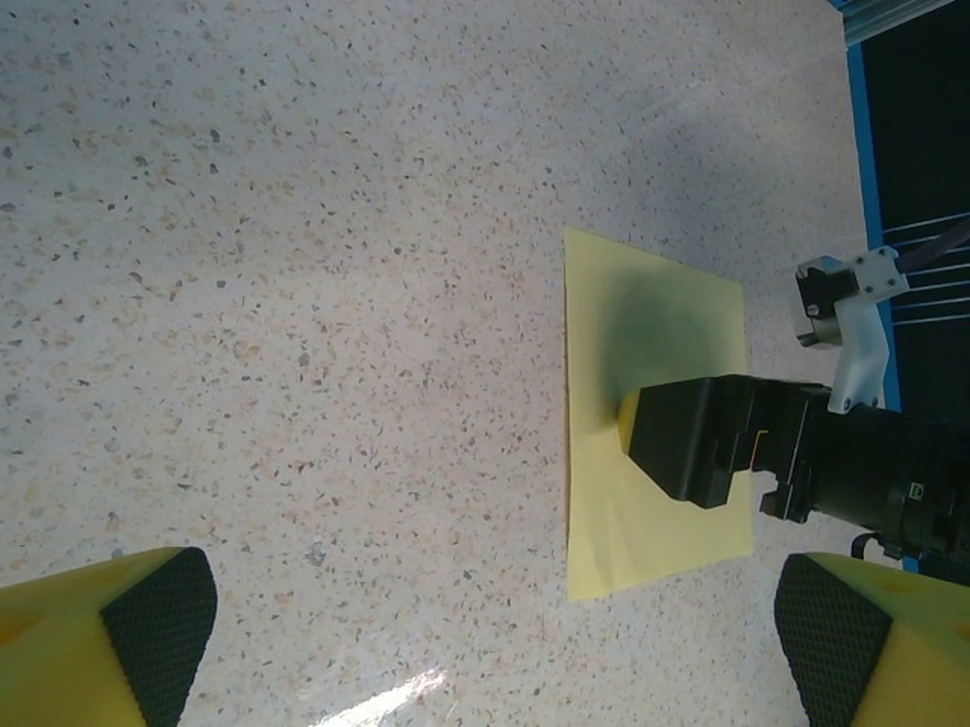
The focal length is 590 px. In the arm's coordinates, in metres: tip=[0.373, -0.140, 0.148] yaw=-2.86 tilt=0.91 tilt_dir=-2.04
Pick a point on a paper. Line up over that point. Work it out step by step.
Paper: at (652, 321)
Where the gripper would land: (222, 507)
Offset right in the picture: about 0.246 m
Offset up in the picture: about 0.098 m
Picture right, in the arm's axes = (cos(yaw), sin(yaw)) = (cos(-2.86), sin(-2.86)) = (-0.961, -0.278)
Picture up, in the arm's axes = (-sin(yaw), cos(yaw)) = (0.278, -0.961)
Move = offset right * picture right + offset up * picture up = 0.246 * (-0.961, -0.278) + 0.098 * (0.278, -0.961) = (-0.209, -0.163) m
Goal = tip + move = (0.373, -0.140) + (-0.209, -0.163) = (0.164, -0.303) m
Distance to move = sqrt((-0.209)^2 + (-0.163)^2) = 0.265 m
Lined up before the move (within 0.02 m)? 0.265 >= 0.02, so no
